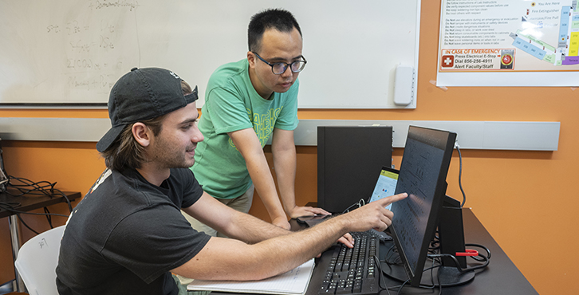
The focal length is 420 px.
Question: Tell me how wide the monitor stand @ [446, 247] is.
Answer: 20.7 centimeters.

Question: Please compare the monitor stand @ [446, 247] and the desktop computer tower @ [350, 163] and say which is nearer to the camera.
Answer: The monitor stand.

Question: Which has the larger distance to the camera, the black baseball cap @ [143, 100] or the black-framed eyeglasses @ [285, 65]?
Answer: The black-framed eyeglasses.

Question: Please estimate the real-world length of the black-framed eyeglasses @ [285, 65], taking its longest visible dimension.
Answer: 16.2 centimeters.

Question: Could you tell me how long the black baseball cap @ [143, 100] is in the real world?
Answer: 22.4 centimeters.

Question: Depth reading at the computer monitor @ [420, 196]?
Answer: 78.9 centimeters.

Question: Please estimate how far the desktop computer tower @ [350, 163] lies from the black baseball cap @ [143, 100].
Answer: 81.2 centimeters.

